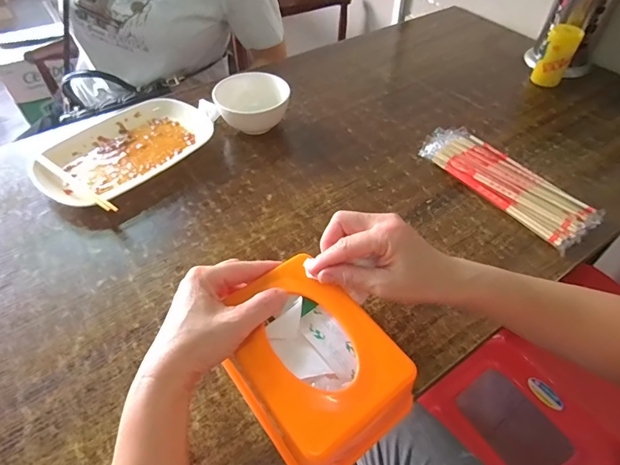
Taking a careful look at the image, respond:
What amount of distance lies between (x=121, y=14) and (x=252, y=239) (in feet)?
1.81

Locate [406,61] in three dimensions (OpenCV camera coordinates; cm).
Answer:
(18.7, -33.0, 76.2)

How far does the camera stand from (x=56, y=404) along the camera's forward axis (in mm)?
351

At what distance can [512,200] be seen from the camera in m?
0.49

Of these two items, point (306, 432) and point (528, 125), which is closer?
point (306, 432)

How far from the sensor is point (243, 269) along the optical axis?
33.9cm

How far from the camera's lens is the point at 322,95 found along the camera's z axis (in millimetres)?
673

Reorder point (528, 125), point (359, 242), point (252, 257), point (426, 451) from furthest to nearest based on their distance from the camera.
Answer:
1. point (528, 125)
2. point (426, 451)
3. point (252, 257)
4. point (359, 242)

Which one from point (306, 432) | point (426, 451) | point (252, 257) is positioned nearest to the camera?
point (306, 432)

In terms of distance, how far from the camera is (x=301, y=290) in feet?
1.11

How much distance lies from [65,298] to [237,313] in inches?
9.10

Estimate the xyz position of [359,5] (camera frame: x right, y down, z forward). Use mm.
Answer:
(151, -694, 1209)

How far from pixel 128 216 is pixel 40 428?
23.8 centimetres

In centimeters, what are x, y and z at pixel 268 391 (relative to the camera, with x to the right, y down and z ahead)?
(-2.9, 11.3, 28.2)

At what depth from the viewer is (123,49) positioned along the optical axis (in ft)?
2.49

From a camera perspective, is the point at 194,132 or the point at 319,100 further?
the point at 319,100

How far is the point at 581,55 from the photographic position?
72.3 centimetres

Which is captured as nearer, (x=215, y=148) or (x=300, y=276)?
(x=300, y=276)

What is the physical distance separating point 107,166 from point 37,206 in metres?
0.10

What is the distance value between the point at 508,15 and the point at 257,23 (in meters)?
0.63

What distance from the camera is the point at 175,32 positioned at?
739 mm

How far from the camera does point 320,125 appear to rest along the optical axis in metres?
0.62

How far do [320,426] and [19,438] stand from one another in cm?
26.0
